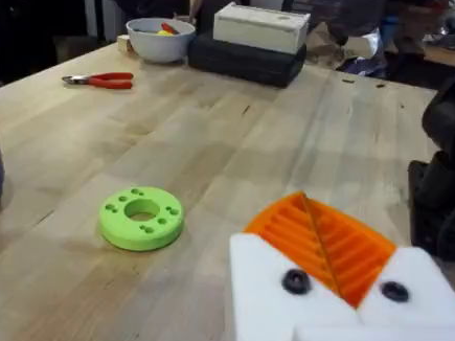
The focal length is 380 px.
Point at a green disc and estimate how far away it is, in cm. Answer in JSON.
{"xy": [136, 233], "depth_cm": 37.7}
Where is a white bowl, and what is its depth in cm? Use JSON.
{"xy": [162, 49], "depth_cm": 81.9}
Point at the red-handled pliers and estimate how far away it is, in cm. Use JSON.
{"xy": [115, 81], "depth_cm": 73.7}
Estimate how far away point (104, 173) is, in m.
0.495
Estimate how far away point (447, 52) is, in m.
1.333
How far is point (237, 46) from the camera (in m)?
0.818
